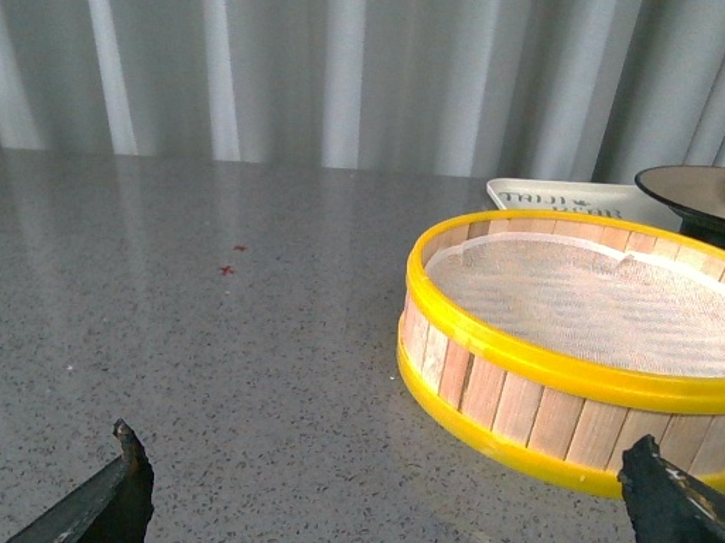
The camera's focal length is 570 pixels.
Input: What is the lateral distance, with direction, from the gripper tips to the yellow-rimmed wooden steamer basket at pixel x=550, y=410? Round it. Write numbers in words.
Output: right: nine centimetres
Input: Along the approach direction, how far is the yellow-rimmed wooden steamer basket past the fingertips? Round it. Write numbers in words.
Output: thirteen centimetres
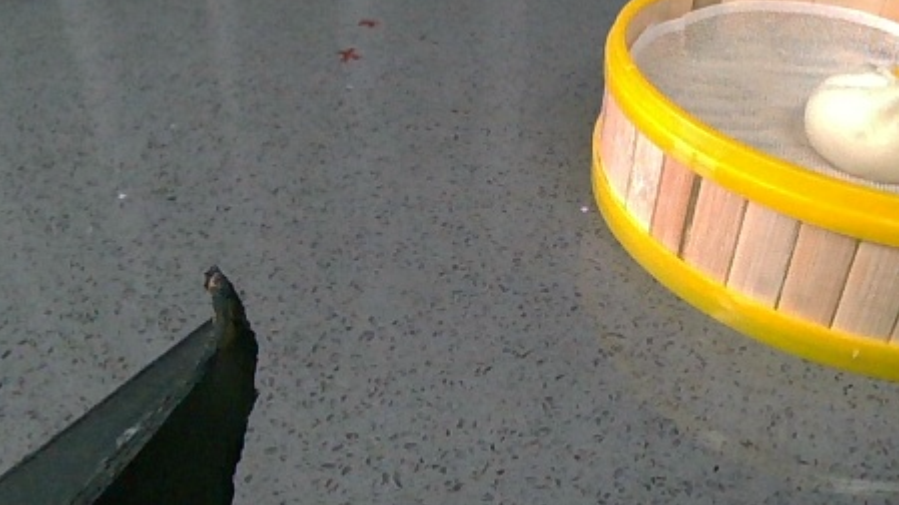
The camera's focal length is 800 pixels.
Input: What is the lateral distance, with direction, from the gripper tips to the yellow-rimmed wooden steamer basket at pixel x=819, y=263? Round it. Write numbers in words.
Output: right: nine centimetres
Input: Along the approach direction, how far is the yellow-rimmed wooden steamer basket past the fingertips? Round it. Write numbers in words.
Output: thirteen centimetres
